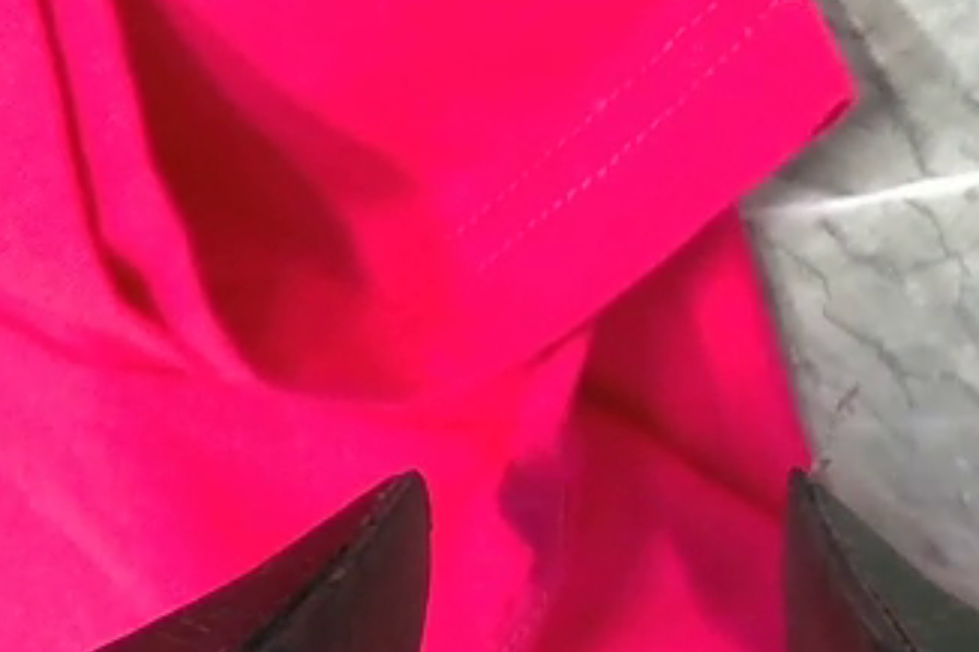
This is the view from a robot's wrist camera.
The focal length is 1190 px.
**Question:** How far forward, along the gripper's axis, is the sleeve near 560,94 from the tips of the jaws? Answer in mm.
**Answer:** Still 39 millimeters.

